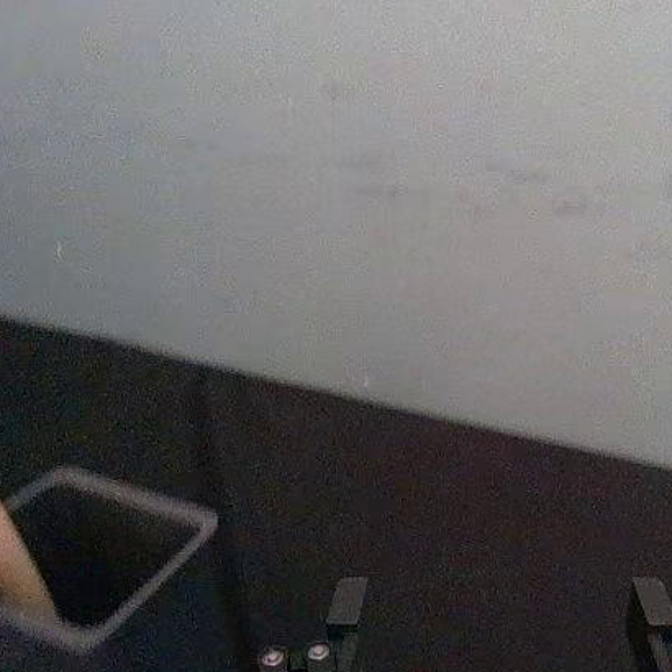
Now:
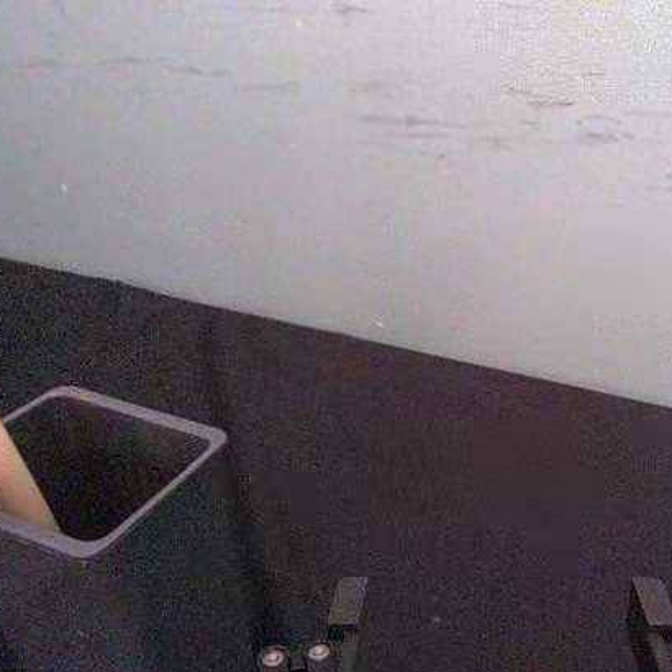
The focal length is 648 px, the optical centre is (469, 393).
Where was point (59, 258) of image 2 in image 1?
[52, 317]
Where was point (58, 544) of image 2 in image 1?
[56, 631]
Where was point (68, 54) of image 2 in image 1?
[66, 129]
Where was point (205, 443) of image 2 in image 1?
[197, 525]
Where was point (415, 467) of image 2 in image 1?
[400, 528]
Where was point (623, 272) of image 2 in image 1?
[599, 335]
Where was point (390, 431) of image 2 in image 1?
[376, 492]
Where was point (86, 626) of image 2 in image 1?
out of view
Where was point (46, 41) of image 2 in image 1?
[46, 117]
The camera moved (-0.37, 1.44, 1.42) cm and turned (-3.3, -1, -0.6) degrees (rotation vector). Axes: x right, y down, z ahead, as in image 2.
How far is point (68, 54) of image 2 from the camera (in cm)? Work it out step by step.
Match in image 1: (66, 129)
Lens distortion: small
With the camera's turn undone = (66, 129) rotated by (3.3, 1, 0.6) degrees = (74, 83)
Parallax in y = 83 - 54 = 29 px
Pixels from centre = 83 - 393 = -310 px
Depth = (focal length × move down - pixels from centre × move ahead) / parallax = (648 × 1.44 - (-310) × 1.42) / 29 = (933.12 - (-440.2)) / 29 = 1373.32 / 29 = 47.4 cm
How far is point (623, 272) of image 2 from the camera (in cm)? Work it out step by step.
Match in image 1: (599, 335)
Lens distortion: small
With the camera's turn undone = (599, 335) rotated by (3.3, 1, 0.6) degrees = (613, 298)
Parallax in y = 298 - 272 = 26 px
Pixels from centre = 298 - 393 = -95 px
Depth = (focal length × move down - pixels from centre × move ahead) / parallax = (648 × 1.44 - (-95) × 1.42) / 26 = (933.12 - (-134.9)) / 26 = 1068.02 / 26 = 41.1 cm
